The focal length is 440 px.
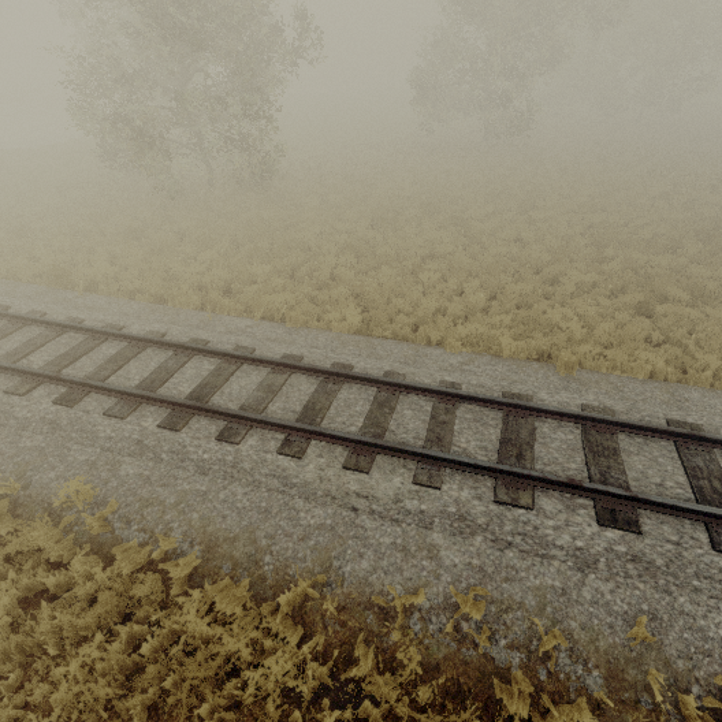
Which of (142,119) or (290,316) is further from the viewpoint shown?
(142,119)

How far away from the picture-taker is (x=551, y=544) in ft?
18.3

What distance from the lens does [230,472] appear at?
6794mm

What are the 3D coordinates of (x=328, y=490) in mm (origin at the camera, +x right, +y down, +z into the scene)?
(-449, 1874, 6415)

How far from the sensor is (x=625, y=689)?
4.54 metres

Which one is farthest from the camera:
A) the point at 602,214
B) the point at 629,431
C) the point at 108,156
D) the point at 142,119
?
the point at 108,156

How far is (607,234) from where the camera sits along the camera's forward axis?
1525cm

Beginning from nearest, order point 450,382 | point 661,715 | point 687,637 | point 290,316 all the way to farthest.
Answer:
1. point 661,715
2. point 687,637
3. point 450,382
4. point 290,316

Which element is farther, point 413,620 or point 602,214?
point 602,214

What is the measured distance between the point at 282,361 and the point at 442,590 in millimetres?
4954

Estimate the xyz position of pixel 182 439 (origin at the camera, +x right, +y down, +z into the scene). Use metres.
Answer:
(-2.85, 1.26, 7.27)

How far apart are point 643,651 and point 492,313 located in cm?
813

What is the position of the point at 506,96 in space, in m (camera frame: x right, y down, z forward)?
(8.76, -15.85, 25.56)

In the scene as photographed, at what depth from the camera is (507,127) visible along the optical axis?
26.0 meters

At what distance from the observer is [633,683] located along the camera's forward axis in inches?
179

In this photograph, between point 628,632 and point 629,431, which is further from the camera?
point 629,431

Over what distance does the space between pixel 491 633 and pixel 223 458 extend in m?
4.43

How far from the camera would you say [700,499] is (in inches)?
231

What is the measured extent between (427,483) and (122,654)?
4161 mm

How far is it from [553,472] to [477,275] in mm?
8277

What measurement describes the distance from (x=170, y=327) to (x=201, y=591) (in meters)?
6.22

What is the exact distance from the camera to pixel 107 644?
4972 mm
